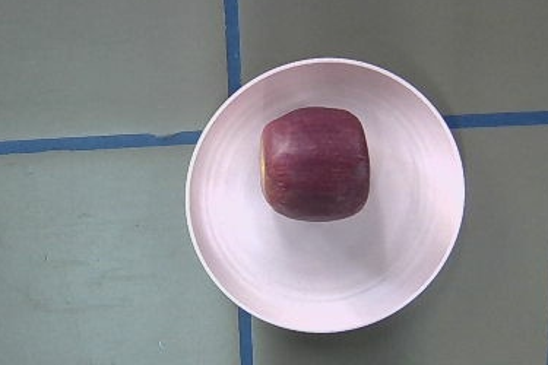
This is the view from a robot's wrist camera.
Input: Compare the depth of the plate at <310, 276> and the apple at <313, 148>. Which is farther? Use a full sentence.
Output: Checking the plate at <310, 276> against the apple at <313, 148>, the farther from the camera turns out to be the plate.
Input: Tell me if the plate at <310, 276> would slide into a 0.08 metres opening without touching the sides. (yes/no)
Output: No
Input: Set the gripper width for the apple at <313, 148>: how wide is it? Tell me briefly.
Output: For the apple at <313, 148>, the width is 6.8 centimetres.
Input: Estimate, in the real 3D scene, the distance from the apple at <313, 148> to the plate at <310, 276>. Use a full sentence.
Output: Measured point to point, the apple at <313, 148> and the plate at <310, 276> are 12.7 centimetres apart.
